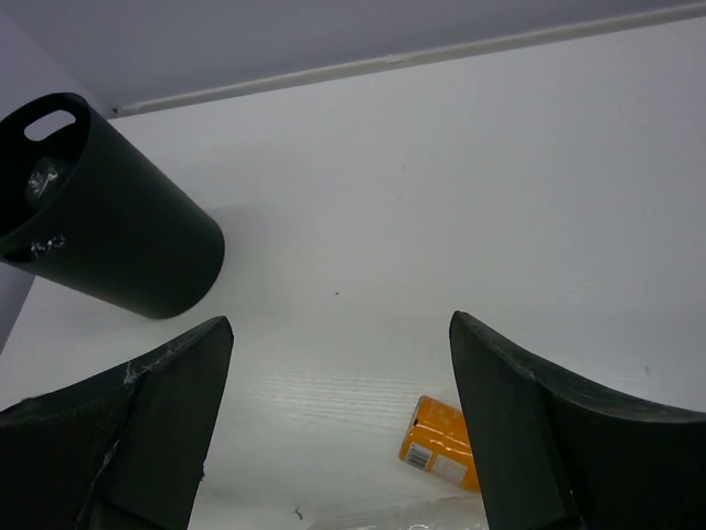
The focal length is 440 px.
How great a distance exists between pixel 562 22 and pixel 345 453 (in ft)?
2.167

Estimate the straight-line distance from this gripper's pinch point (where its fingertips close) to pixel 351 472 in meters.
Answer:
0.349

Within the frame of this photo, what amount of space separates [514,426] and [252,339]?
494 millimetres

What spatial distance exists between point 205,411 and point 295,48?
0.744 meters

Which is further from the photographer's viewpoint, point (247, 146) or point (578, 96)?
point (247, 146)

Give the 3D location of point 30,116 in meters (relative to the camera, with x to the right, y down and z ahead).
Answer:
(-0.378, -0.176, 0.501)

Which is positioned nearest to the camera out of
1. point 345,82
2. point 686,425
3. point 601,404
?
point 686,425

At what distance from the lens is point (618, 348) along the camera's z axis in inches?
16.31

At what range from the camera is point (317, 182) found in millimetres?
636

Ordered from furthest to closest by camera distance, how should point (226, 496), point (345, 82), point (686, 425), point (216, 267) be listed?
point (345, 82), point (216, 267), point (226, 496), point (686, 425)

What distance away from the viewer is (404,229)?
554mm

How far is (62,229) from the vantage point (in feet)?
1.374

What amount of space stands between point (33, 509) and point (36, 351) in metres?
0.761

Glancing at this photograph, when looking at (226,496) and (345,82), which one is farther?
(345,82)

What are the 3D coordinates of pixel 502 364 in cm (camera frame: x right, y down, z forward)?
(3.3, 2.2, 9.7)

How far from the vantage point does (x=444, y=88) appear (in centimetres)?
64.4

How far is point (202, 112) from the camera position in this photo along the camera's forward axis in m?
0.804

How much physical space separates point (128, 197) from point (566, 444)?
1.610 feet

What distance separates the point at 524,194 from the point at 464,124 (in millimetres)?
145

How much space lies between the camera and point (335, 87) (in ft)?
2.362

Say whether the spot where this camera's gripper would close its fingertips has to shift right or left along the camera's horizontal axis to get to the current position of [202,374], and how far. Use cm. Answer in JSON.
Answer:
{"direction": "left", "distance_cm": 3.7}

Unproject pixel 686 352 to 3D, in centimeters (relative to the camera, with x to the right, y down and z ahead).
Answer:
(30.8, 7.8, 40.0)

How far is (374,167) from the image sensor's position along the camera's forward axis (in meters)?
0.616

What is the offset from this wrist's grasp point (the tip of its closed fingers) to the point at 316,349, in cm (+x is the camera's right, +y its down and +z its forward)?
(-4.1, 7.7, 36.8)

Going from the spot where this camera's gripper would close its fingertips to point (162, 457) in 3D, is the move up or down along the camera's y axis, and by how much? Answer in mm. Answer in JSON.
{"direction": "down", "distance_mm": 23}

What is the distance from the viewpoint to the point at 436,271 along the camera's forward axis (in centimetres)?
51.3

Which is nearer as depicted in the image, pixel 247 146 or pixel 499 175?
pixel 499 175
